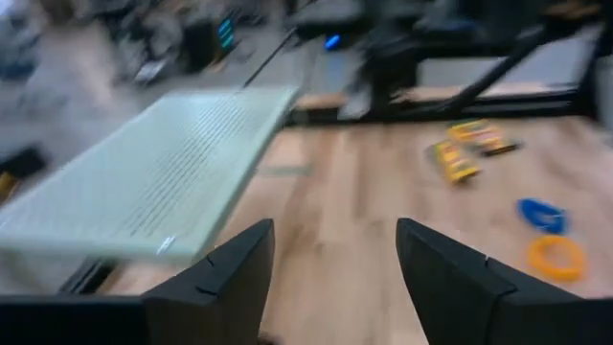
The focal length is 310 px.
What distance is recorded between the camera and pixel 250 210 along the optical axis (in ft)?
1.58

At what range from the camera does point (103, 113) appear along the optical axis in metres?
3.42

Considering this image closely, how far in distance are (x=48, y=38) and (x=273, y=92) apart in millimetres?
5294

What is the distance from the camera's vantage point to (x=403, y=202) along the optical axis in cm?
44.8

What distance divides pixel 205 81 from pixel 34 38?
242.6cm

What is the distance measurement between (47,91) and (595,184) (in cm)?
529.3

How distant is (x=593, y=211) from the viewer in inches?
15.15

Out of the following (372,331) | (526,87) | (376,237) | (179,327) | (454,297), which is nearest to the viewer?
(179,327)

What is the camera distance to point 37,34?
158.55 inches

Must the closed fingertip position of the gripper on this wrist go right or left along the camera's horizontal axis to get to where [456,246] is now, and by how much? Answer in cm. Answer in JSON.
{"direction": "right", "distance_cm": 2.9}

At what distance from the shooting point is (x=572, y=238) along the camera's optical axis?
358mm

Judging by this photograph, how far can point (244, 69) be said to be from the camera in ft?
12.54

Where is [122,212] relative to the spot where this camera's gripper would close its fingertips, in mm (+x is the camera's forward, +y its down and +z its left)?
(159, 13, 173)

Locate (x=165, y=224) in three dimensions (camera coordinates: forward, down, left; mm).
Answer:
(246, 39, 115)

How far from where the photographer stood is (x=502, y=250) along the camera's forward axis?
1.174 ft

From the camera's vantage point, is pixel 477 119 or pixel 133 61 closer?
pixel 477 119

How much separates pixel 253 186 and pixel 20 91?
497.2 centimetres

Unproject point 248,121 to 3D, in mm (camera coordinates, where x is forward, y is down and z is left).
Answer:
(385, -67, 75)

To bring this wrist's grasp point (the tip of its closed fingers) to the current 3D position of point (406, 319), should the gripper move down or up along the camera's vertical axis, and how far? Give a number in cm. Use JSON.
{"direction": "down", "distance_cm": 12.5}

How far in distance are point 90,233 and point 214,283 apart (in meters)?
0.25

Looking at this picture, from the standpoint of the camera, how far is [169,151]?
1.148 feet

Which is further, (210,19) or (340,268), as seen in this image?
(210,19)

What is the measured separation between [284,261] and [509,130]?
1.535ft

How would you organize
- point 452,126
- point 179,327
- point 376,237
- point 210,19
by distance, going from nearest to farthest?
point 179,327 → point 376,237 → point 452,126 → point 210,19

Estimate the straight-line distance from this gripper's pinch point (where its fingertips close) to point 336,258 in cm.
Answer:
28.8

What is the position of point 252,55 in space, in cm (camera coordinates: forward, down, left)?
(418.0, -162.4, 76.7)

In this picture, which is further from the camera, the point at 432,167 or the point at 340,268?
the point at 432,167
